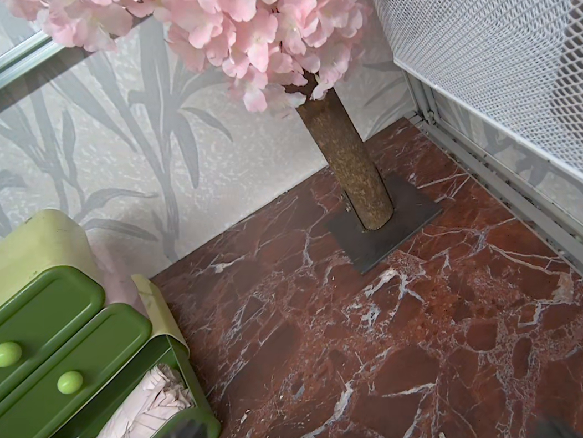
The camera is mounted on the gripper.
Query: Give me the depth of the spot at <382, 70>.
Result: Approximately 28.3 inches.
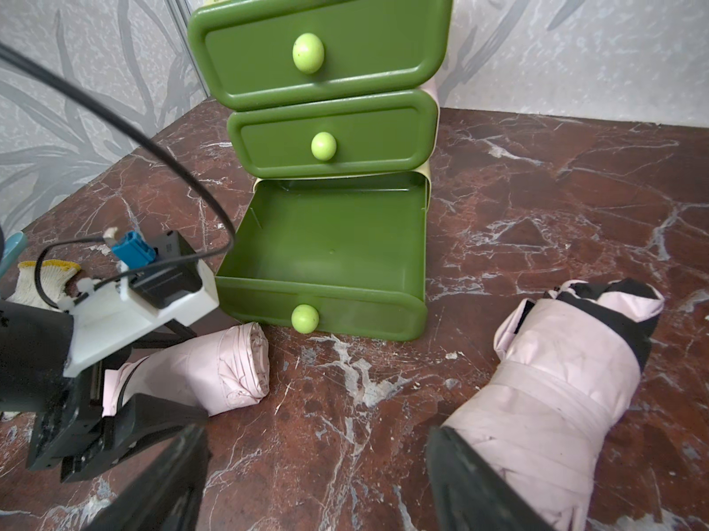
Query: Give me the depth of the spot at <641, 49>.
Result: Approximately 16.7 inches.
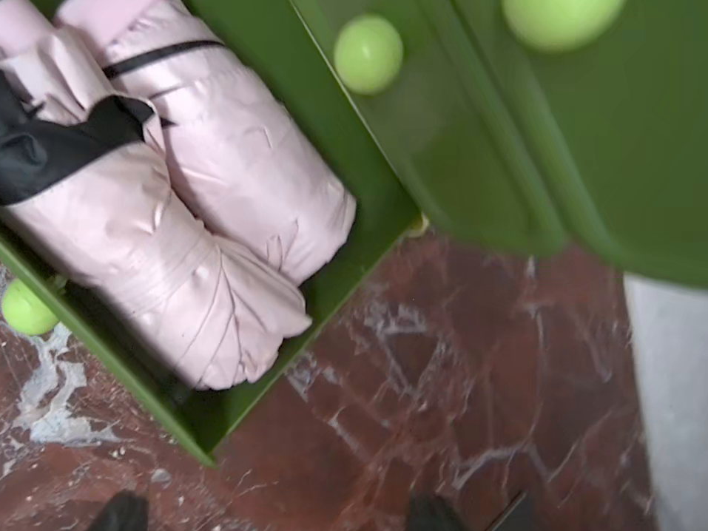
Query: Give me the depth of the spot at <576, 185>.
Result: Approximately 6.3 inches.
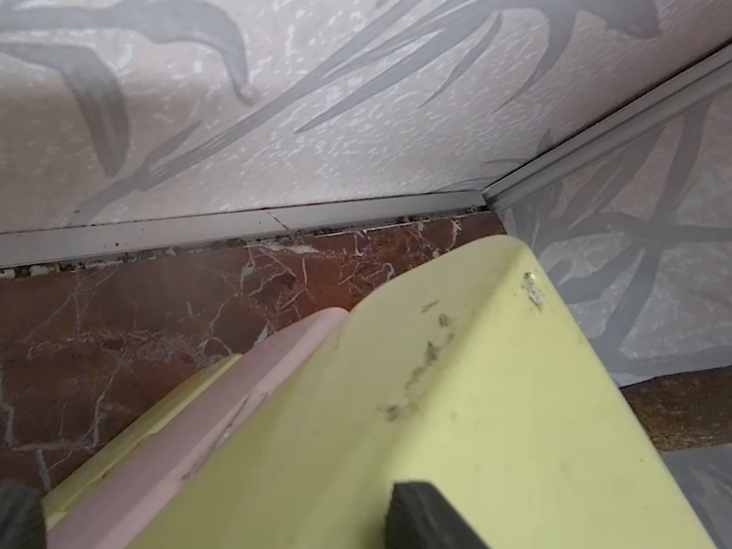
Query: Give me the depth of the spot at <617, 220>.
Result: Approximately 30.3 inches.
